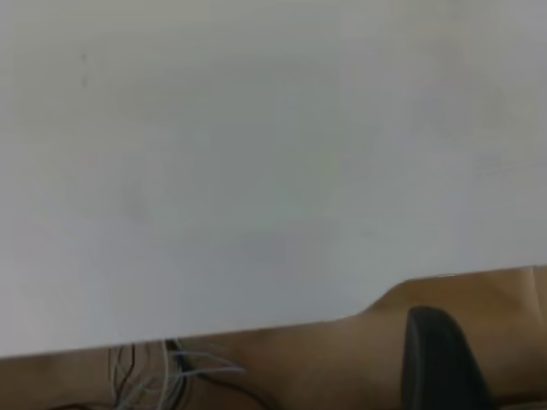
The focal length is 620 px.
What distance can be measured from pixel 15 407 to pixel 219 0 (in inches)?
45.57

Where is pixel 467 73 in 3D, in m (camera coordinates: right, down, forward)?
(0.155, -0.106, 0.503)

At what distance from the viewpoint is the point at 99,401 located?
1.361m

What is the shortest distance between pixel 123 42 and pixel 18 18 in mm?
90

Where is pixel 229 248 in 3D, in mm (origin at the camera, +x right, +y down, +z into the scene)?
(-34, 34, 489)

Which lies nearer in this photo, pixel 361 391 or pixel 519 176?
pixel 519 176

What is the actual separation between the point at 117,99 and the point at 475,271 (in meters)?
0.315

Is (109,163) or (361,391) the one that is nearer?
(109,163)

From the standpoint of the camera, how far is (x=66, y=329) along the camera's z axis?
0.484m

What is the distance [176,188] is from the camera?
0.499 m

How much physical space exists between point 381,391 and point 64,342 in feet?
3.247

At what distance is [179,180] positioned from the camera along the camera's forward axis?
0.500 m

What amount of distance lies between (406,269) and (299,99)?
0.160 m

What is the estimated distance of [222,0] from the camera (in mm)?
522

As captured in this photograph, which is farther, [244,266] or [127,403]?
[127,403]

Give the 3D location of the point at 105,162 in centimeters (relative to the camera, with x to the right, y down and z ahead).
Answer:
(-13.4, -3.4, 50.4)

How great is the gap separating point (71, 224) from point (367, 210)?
23.3 centimetres

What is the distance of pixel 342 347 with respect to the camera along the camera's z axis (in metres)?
1.355

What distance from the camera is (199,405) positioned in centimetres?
135.1

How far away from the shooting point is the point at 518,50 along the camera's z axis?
1.652 feet

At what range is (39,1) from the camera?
0.528 m
